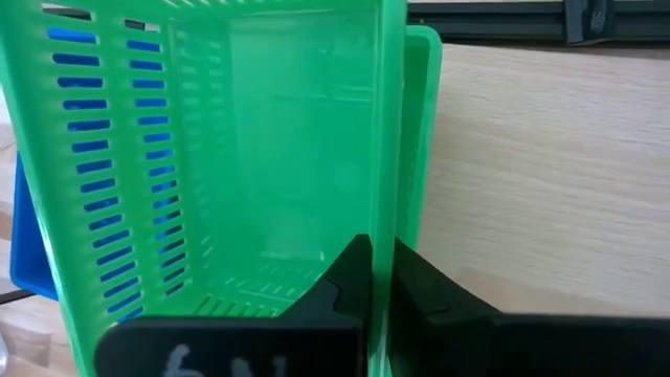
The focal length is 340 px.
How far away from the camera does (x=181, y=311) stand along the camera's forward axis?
16.4 centimetres

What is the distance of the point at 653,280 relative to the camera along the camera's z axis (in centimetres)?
17.6

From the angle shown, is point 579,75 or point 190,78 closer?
point 190,78

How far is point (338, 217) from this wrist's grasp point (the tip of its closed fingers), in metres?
0.05

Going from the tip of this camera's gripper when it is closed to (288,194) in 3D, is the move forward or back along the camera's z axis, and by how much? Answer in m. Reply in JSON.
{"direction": "forward", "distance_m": 0.050}

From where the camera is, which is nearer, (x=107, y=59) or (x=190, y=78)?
(x=107, y=59)

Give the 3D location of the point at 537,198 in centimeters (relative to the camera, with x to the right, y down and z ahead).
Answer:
(11.2, 0.4, 19.2)

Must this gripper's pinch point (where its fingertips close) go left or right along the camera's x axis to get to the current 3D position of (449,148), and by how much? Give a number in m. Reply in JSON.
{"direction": "right", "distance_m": 0.056}

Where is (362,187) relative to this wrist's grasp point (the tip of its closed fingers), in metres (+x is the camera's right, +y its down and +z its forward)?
(0.000, -0.020, 0.040)

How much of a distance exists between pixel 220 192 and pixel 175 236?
3.0 centimetres

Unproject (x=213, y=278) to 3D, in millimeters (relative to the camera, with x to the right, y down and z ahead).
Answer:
(-65, 45, 177)

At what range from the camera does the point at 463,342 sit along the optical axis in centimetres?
4.4

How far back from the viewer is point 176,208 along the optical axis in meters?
0.16

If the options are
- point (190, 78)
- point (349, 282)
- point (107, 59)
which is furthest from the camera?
point (190, 78)

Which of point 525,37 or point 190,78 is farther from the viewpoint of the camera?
point 525,37

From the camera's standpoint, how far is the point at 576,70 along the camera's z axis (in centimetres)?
18.5

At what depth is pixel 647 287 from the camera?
0.580 feet

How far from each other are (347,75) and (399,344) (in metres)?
0.10

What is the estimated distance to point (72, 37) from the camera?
0.12m

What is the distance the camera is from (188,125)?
0.16m

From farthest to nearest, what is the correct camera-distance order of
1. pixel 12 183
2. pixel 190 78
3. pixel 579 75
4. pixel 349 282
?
pixel 12 183
pixel 579 75
pixel 190 78
pixel 349 282

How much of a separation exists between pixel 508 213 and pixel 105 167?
7.91 inches

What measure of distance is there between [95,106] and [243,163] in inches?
2.38

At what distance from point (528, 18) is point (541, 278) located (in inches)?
5.83

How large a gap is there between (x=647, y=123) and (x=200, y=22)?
0.23m

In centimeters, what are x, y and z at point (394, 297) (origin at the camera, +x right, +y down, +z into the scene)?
(1.3, 2.4, 7.7)

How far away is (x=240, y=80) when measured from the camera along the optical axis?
15.1 centimetres
